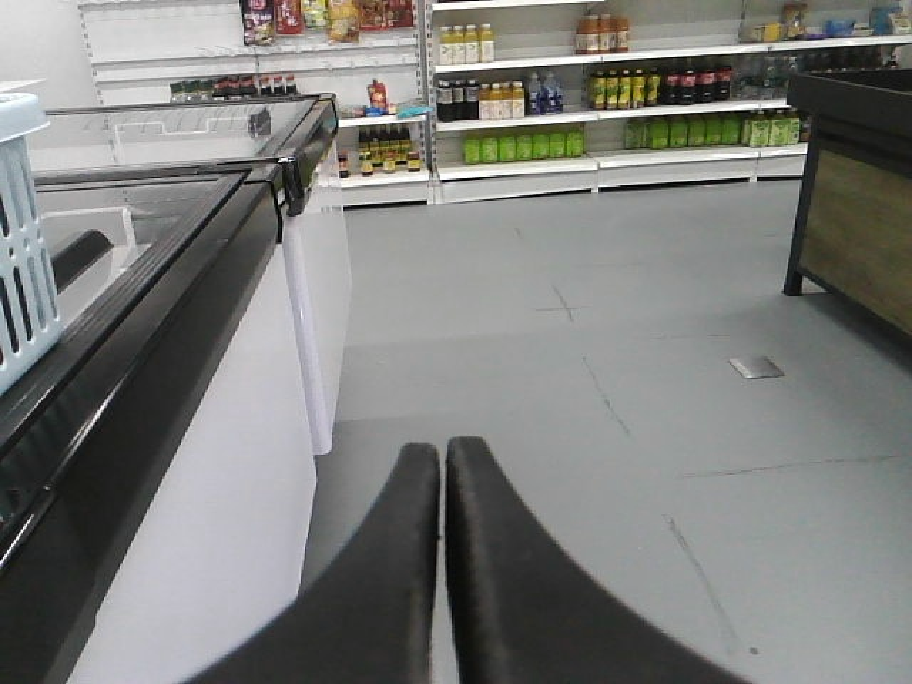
Say whether the basket located at (30, 321) is less than 200 mm from the pincer tips.
A: Yes
B: No
B
